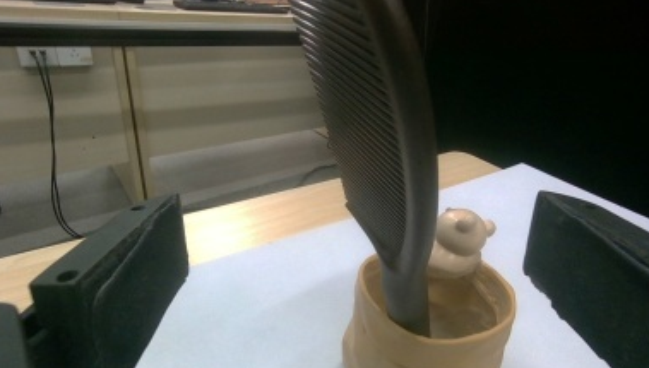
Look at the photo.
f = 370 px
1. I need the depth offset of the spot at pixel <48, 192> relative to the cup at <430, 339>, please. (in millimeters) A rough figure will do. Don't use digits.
One thousand three hundred eleven millimetres.
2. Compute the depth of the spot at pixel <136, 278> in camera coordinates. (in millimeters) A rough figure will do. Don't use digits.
Sixty-nine millimetres.
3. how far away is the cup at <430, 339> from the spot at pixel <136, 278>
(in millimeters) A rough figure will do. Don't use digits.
One hundred twenty-three millimetres.
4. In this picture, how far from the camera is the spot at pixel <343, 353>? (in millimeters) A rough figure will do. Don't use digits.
Two hundred thirteen millimetres.
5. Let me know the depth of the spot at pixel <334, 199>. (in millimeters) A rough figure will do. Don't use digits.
Four hundred twenty-seven millimetres.
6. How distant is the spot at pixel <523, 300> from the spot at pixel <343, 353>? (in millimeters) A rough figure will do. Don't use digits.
One hundred sixty-one millimetres.
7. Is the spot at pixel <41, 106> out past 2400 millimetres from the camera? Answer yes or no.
No.
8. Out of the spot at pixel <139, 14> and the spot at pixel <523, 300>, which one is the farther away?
The spot at pixel <139, 14>.
